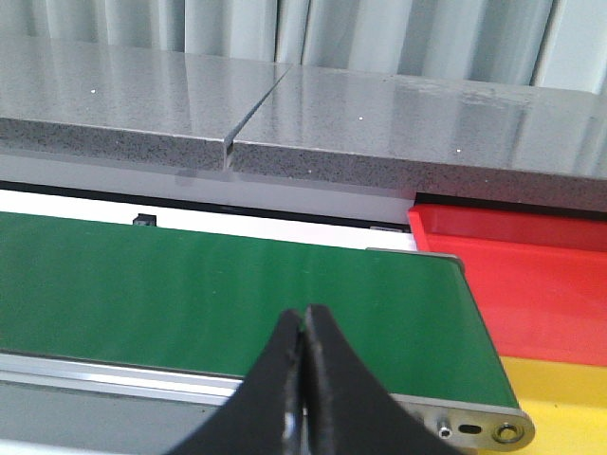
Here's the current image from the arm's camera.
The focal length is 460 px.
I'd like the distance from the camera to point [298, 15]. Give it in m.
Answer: 0.959
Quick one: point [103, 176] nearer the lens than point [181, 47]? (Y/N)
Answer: Y
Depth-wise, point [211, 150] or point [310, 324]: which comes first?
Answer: point [310, 324]
